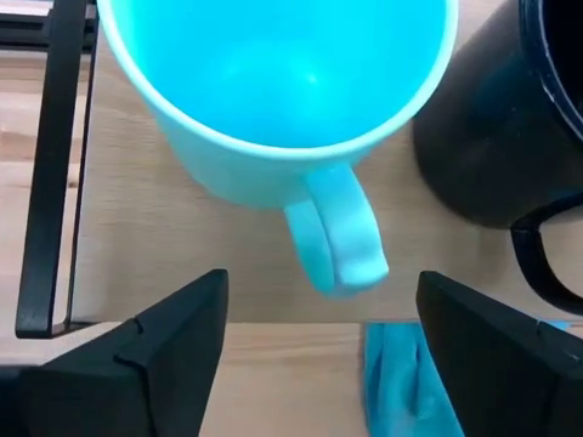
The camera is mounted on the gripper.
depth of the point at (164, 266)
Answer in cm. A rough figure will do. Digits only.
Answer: 17
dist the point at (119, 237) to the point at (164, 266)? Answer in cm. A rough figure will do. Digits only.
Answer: 2
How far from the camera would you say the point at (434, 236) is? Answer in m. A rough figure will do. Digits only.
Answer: 0.18
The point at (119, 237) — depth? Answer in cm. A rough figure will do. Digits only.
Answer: 17
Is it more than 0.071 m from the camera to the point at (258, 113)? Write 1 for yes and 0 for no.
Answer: 1
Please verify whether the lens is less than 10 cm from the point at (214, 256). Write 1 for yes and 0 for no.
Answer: 0
